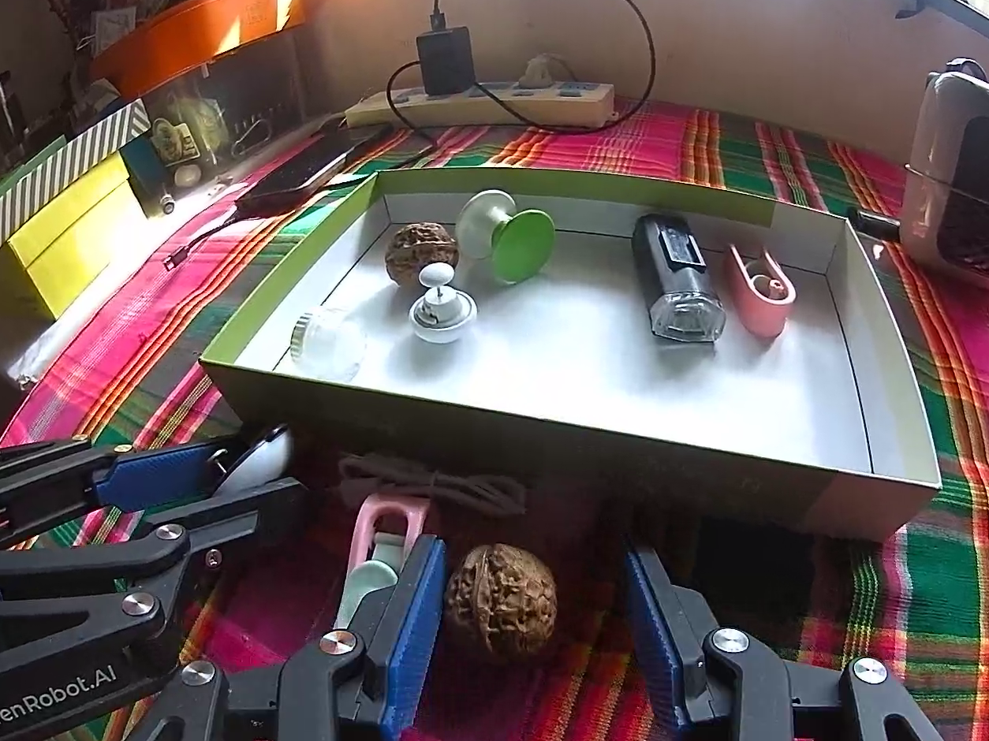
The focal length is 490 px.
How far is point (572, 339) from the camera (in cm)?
18.4
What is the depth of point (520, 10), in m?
0.362
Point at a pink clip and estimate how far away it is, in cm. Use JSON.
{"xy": [761, 295], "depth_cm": 16.8}
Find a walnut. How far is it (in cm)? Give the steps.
Location: (502, 597)
Edges: (446, 589), (555, 616)
Size in the image = √((555 − 446)² + (616 − 589)²) = 112 px
Real size ≈ 2.6 cm
Distance = focal length × real size / size in the image = 490 × 2.6 / 112 = 11.4 cm
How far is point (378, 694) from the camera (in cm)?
6.9
